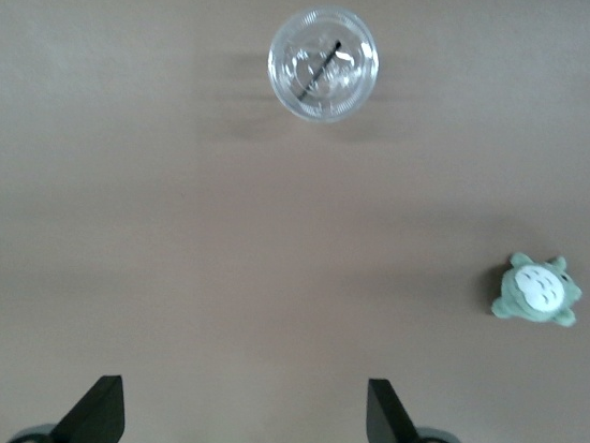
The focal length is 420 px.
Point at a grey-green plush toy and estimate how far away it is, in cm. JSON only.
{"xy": [537, 290], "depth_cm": 51.4}
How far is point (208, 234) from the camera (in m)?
0.558
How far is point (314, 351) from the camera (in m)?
0.607
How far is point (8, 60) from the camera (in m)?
0.499
